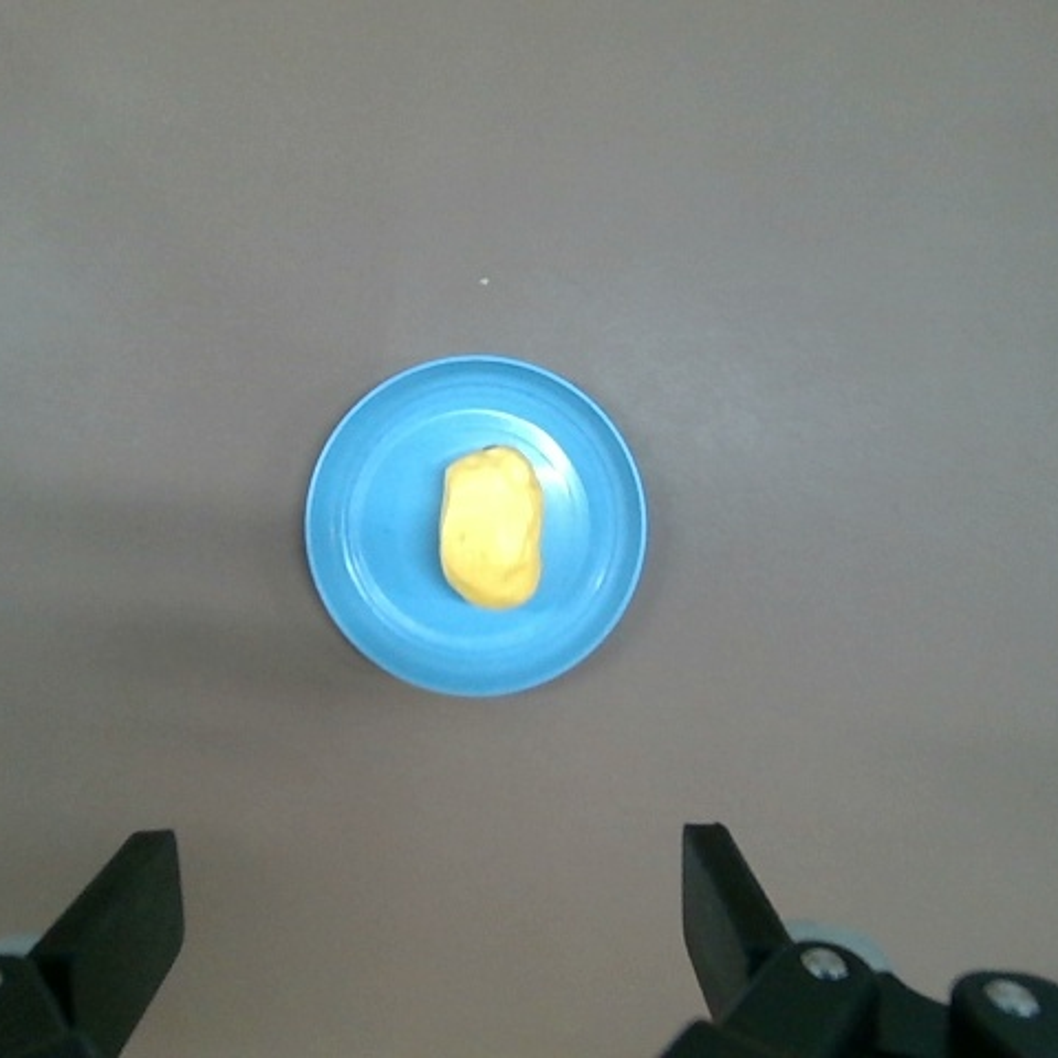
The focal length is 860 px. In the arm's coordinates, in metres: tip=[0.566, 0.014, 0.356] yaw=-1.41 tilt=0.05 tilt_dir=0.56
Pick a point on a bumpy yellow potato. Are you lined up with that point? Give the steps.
Bumpy yellow potato: pixel (490, 523)
Spot straight below the gripper: (473, 597)
Error right in the image ~ 0.010 m
Error up in the image ~ 0.042 m
Image right, in the arm's axes = (cos(yaw), sin(yaw)) = (cos(-1.41), sin(-1.41)) = (0.160, -0.987)
Image up, in the arm's axes = (-sin(yaw), cos(yaw)) = (0.987, 0.160)
Move = error right * image right + error up * image up = 0.010 * (0.160, -0.987) + 0.042 * (0.987, 0.160) = (0.043, -0.003) m
Goal = tip + move = (0.566, 0.014) + (0.043, -0.003) = (0.609, 0.011) m
Distance to move = sqrt(0.043**2 + (-0.003)**2) = 0.043 m
Lined up (within 0.02 m)? 0.043 >= 0.02, so no
